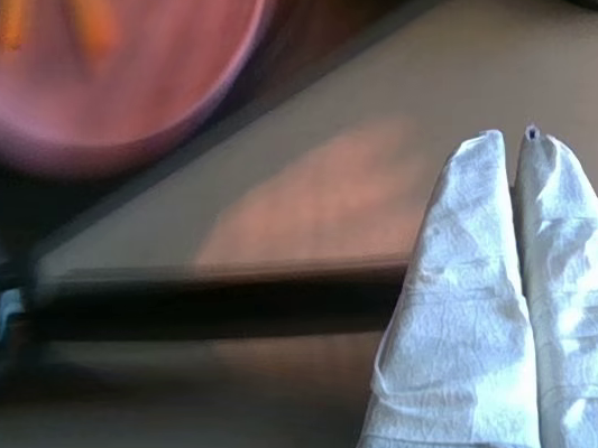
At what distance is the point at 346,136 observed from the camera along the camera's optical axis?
0.403 meters

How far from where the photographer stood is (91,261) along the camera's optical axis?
0.469 metres

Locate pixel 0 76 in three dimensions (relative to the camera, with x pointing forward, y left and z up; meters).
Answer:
(0.432, 0.161, 0.082)

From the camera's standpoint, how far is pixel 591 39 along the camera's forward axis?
34.9 cm

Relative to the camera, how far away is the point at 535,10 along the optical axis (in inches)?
14.11

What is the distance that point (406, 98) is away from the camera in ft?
1.274

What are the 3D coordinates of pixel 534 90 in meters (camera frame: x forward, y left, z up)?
(0.362, -0.124, 0.071)

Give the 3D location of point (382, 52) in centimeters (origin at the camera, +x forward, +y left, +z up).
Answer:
(39.1, -4.6, 9.4)

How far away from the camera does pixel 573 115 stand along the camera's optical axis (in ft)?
1.167

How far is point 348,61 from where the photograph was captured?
399mm

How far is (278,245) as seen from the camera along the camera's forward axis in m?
0.424

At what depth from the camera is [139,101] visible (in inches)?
16.16
